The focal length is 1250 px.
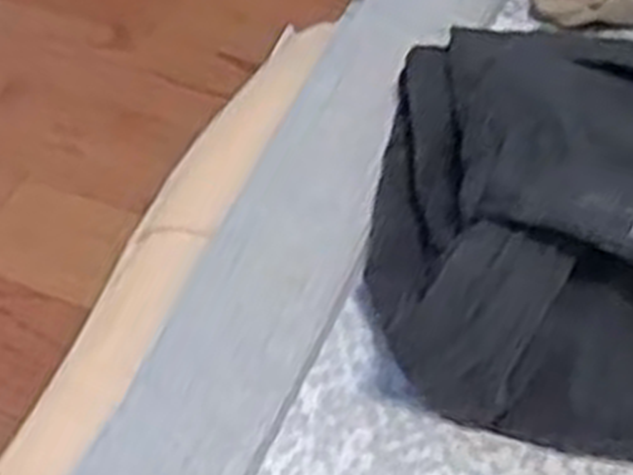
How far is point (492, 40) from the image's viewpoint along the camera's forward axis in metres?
0.527

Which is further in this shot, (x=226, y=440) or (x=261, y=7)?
(x=261, y=7)

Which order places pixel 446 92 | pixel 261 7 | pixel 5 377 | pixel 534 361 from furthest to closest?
1. pixel 261 7
2. pixel 5 377
3. pixel 446 92
4. pixel 534 361

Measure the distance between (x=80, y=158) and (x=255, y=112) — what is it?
0.838m

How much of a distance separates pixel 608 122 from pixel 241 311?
0.521ft

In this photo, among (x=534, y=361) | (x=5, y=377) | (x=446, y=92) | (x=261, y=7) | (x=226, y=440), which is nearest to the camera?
(x=534, y=361)

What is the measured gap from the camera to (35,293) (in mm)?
1239

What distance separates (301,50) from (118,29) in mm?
894

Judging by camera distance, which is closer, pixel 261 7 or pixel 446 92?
pixel 446 92

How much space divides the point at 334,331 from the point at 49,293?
0.798 meters

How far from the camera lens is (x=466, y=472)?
0.449 metres

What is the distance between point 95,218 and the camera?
130.0 centimetres

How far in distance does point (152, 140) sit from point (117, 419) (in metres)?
0.924

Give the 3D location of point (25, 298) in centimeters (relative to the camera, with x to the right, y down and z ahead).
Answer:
(-28.1, 5.7, 123.4)

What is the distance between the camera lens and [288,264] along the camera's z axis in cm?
49.4

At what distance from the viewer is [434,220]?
481 millimetres

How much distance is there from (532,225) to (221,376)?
134mm

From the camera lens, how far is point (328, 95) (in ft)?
1.842

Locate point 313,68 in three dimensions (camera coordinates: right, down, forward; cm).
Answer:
(-0.2, -8.0, 58.7)

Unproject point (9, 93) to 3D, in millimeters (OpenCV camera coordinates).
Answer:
(-355, -167, 1451)

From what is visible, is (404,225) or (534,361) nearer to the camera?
(534,361)

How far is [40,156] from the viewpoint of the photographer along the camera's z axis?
1385 mm

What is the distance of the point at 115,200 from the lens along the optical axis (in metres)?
1.308
